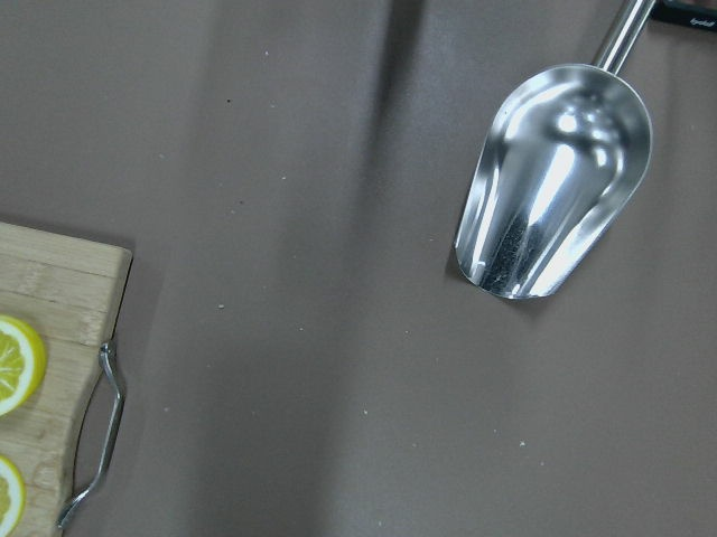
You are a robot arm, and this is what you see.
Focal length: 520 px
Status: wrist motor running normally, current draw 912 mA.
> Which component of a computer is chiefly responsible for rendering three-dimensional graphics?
The graphics processing unit (GPU)
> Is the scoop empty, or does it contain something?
The scoop is empty.
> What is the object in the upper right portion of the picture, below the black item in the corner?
It is a shiny metal scoop with a handle.
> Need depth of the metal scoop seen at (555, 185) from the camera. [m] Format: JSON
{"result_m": 0.326}
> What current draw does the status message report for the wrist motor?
The reported current draw is 912 mA.
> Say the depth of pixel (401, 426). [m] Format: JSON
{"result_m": 0.337}
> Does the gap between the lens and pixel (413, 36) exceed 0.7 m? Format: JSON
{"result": false}
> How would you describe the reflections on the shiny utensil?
Bright, white highlights
